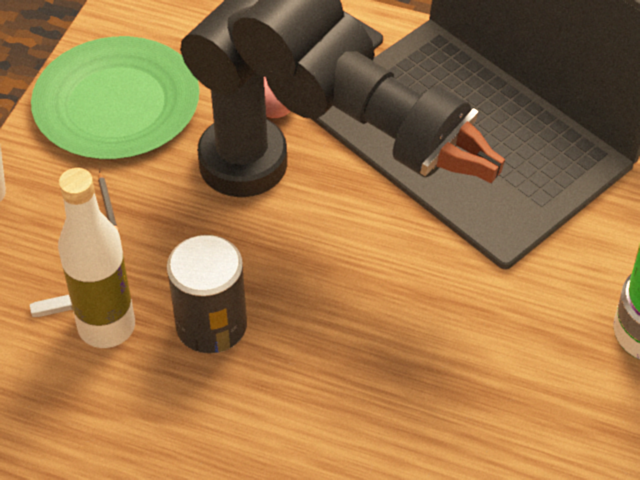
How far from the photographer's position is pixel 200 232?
5.294ft

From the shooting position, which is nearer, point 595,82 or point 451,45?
point 595,82

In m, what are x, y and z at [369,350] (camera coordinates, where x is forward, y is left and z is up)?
(1.517, -0.051, -0.113)

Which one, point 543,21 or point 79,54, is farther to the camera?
point 79,54

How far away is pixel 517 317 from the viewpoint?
154.1cm

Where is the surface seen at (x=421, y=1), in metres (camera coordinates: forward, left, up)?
(2.917, -0.200, 0.470)

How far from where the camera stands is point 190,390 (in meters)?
1.489

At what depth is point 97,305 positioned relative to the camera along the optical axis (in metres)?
1.462

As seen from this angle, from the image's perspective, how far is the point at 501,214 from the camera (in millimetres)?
1610

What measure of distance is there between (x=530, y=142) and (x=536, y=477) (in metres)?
0.421

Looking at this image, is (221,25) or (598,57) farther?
(598,57)

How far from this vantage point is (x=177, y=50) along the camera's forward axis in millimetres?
1786

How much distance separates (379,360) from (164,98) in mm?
437

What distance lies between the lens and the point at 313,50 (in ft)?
4.667

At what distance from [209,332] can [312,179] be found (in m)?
0.260

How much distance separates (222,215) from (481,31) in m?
0.384

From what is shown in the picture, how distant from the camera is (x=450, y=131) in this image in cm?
141.2
